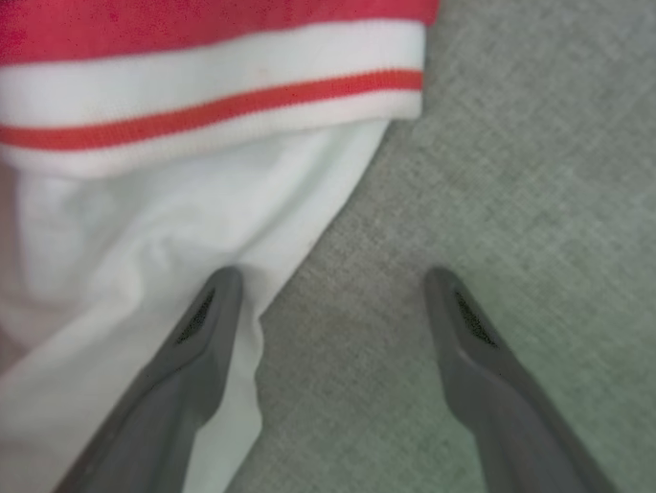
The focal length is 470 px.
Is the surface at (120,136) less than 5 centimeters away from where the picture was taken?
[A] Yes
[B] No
B
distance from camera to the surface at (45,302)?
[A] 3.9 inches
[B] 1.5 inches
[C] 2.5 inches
A
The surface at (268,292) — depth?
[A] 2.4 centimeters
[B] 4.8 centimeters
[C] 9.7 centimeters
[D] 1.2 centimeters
C
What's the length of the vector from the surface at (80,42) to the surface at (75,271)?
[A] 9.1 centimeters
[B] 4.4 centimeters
B
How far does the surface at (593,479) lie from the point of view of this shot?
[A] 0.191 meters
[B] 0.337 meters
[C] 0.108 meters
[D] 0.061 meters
D
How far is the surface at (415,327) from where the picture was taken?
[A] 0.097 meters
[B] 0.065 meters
A
